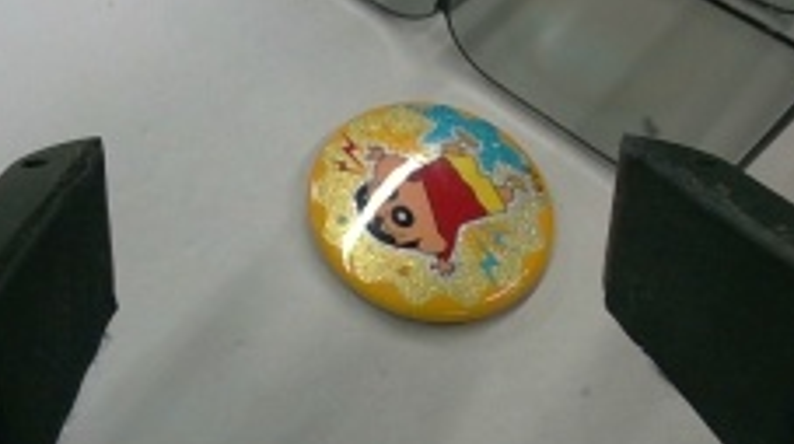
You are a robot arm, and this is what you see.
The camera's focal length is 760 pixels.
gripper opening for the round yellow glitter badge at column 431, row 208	4.3 cm
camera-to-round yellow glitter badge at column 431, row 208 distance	13.3 cm
